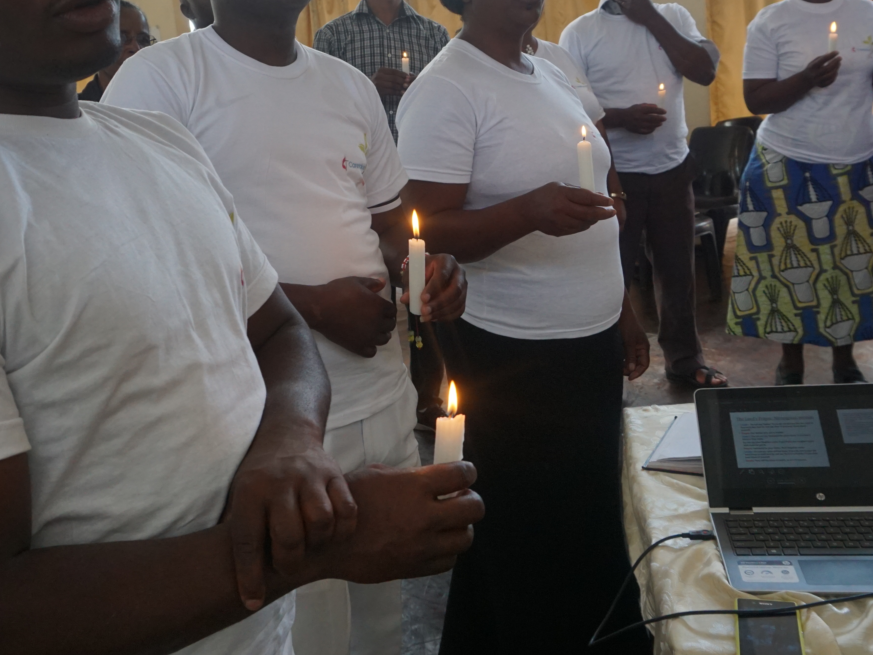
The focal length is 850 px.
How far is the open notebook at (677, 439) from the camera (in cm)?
137.3
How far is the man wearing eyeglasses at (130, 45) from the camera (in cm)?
318.9
